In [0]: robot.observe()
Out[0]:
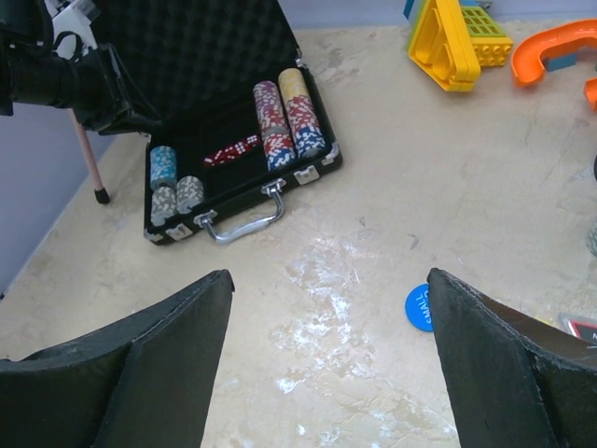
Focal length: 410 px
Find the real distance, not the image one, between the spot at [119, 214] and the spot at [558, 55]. 67.1 cm.
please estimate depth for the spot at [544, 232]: 39.3 cm.
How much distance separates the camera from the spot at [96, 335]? 9.0 cm.
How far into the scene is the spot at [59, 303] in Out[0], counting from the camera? 64.0 cm.
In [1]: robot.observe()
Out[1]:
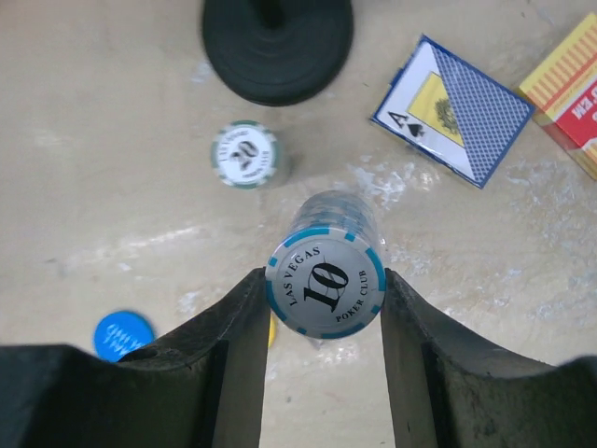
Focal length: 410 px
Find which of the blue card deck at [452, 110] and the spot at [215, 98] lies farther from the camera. The spot at [215, 98].
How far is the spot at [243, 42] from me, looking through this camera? 28.4 cm.
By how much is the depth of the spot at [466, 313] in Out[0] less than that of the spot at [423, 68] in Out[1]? 16.0 cm.
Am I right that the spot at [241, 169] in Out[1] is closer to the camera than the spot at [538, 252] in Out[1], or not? Yes.
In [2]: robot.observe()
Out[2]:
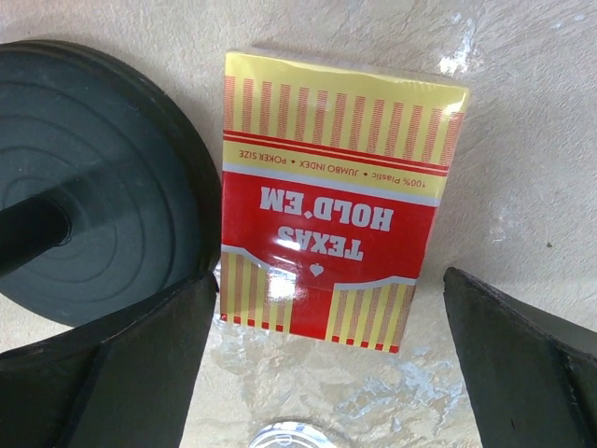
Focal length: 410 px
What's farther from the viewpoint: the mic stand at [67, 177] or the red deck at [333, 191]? The mic stand.
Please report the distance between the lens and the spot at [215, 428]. 20.6 cm.
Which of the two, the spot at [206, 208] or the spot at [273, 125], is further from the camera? The spot at [206, 208].
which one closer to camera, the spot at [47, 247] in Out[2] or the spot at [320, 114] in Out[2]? The spot at [320, 114] in Out[2].
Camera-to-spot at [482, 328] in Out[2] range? 10.8 cm.
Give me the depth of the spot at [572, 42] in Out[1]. 24.9 cm.
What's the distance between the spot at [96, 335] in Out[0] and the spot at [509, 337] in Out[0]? 8.8 cm.
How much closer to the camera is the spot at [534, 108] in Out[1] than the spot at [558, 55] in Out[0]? 20.9 cm.
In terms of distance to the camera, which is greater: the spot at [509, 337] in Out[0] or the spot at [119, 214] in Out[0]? The spot at [119, 214] in Out[0].
